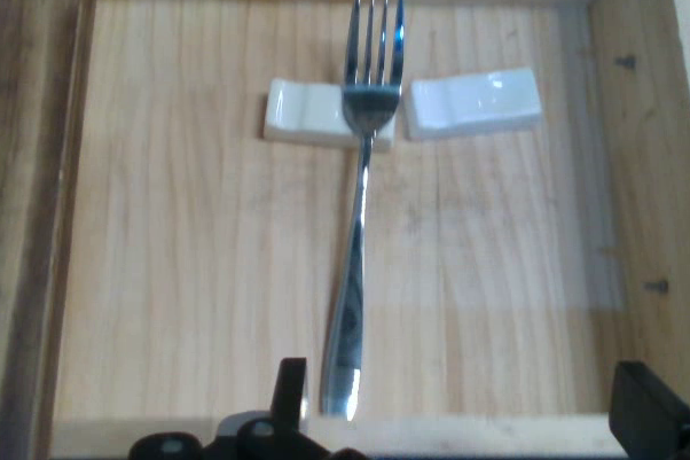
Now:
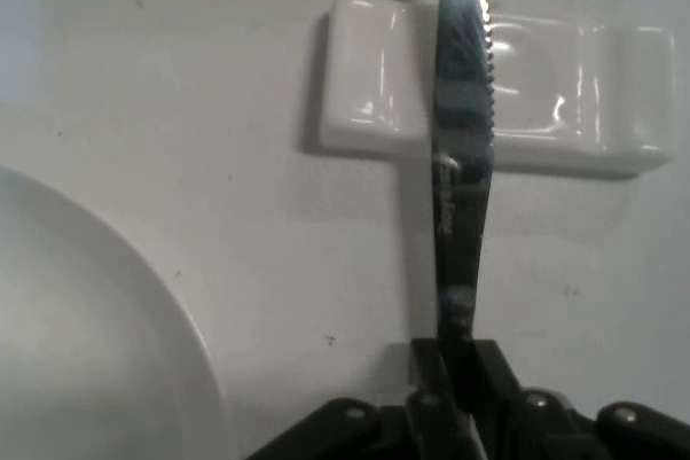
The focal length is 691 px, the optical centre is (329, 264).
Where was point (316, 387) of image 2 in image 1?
out of view
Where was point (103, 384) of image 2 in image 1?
out of view
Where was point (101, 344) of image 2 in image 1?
out of view
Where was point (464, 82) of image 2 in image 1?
out of view
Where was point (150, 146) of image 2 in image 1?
out of view
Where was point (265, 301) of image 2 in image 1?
out of view
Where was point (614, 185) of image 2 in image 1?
out of view
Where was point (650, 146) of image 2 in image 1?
out of view
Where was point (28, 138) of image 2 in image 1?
out of view
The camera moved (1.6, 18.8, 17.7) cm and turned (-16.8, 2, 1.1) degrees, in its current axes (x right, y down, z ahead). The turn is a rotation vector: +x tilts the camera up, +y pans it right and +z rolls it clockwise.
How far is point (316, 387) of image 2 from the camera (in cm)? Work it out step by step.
Match in image 1: out of view, so can't triangulate
Estimated depth ≈ 20.4 cm
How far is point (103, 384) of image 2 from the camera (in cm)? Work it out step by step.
Match in image 1: out of view, so can't triangulate
Estimated depth ≈ 19.5 cm
